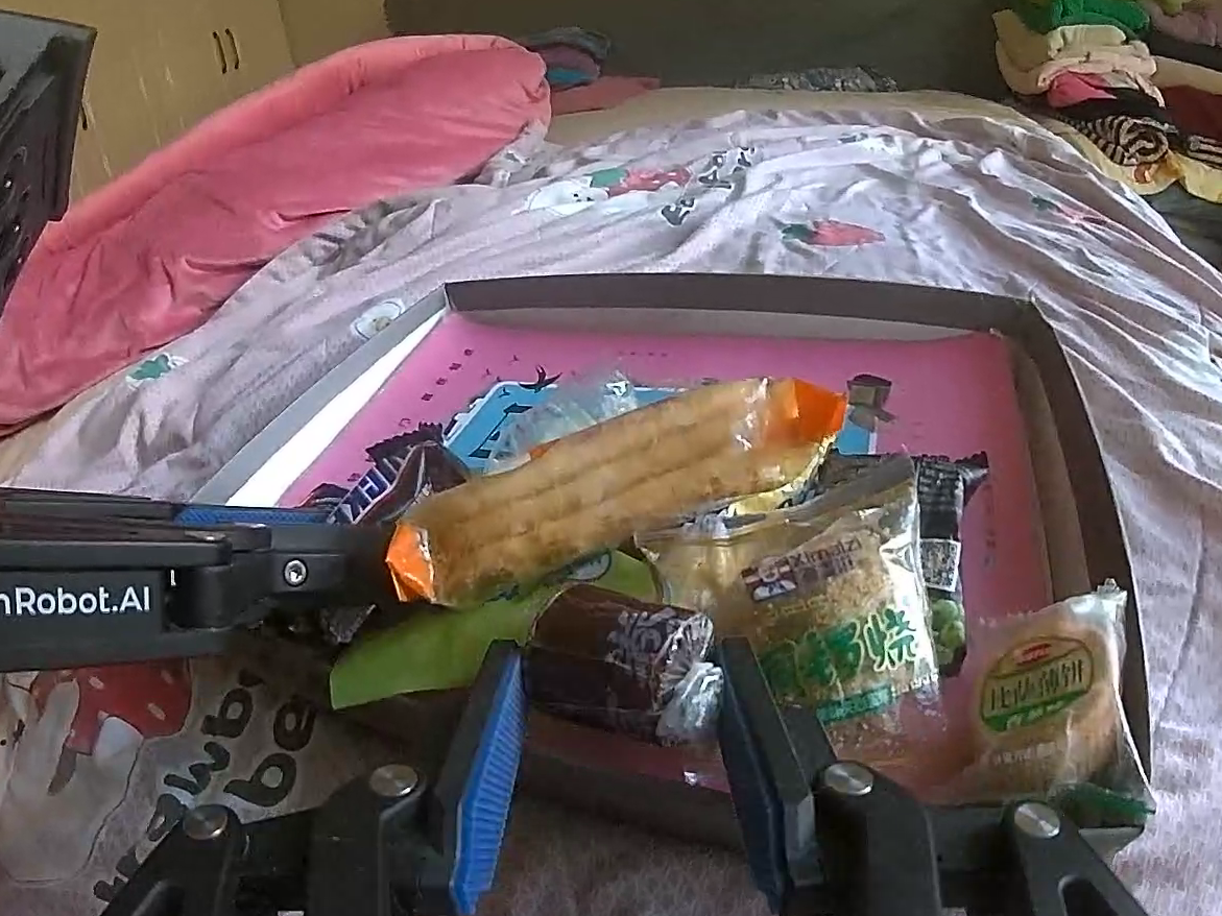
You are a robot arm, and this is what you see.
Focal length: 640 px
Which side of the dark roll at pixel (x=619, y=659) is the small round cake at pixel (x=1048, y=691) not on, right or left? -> Left.
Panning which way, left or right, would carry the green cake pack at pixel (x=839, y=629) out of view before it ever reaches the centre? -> Left.
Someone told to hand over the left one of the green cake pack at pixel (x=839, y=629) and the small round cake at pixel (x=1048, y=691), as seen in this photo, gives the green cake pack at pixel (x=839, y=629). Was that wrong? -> No.
